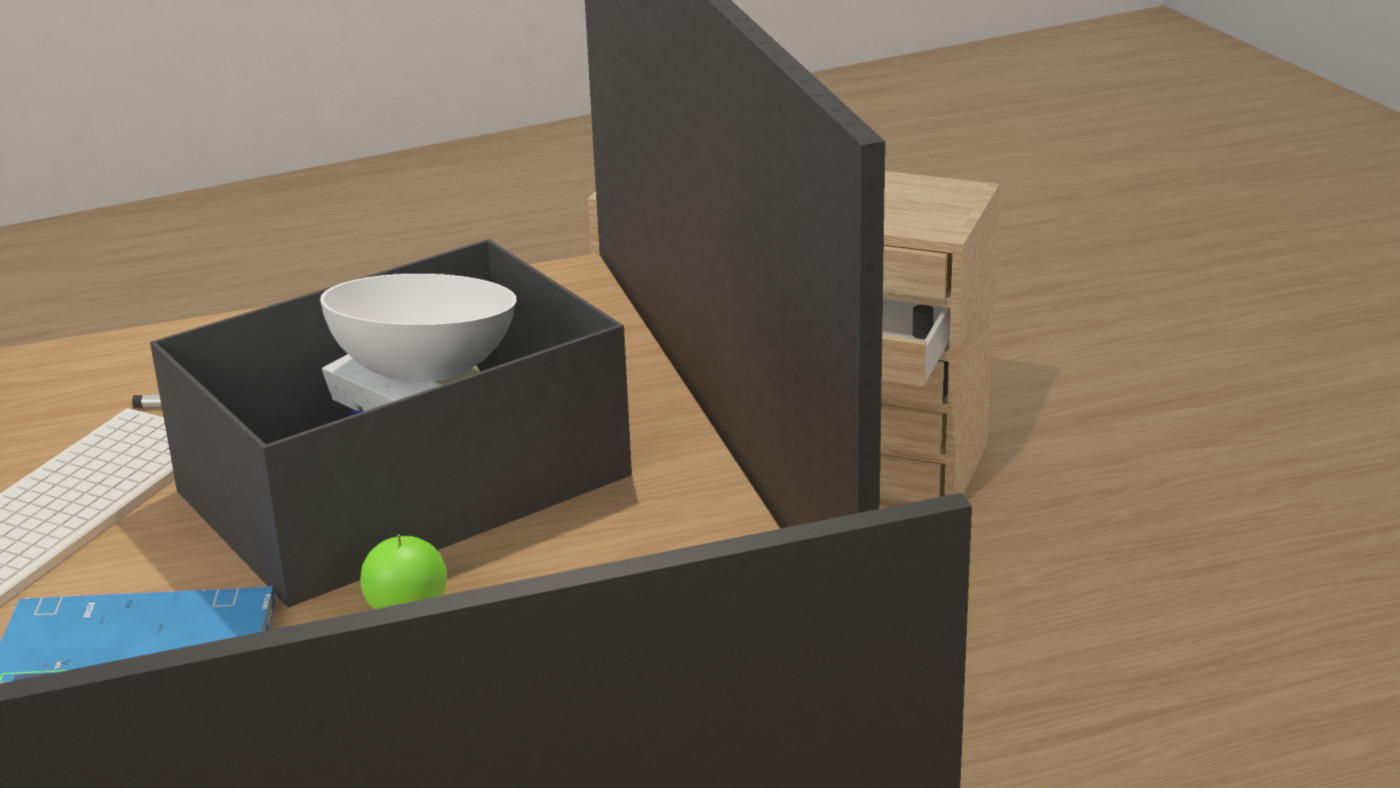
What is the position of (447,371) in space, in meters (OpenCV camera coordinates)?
(-0.241, -0.022, 1.939)

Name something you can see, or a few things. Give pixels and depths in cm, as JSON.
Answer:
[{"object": "bowl", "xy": [418, 305], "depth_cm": 206.2}]

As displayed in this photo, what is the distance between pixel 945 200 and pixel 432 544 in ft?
5.671

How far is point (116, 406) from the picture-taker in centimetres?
221.0

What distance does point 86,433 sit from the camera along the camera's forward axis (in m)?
2.159

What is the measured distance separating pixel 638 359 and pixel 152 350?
0.552m

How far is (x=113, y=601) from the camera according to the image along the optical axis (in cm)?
184.9

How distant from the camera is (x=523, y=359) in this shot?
6.275 feet

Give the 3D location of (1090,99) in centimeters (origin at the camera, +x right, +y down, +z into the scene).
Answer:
(101.8, -76.7, 528.7)

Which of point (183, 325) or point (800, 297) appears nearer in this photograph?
point (800, 297)

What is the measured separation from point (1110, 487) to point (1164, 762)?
2.502 ft

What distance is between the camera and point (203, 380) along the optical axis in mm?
2014

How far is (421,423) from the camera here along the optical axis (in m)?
1.871

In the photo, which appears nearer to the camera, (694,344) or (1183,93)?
(694,344)

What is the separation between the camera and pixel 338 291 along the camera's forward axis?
200.7 centimetres

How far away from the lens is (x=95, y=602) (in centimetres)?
184.8

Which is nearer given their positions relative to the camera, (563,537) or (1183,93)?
(563,537)

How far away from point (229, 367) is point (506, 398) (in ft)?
1.010
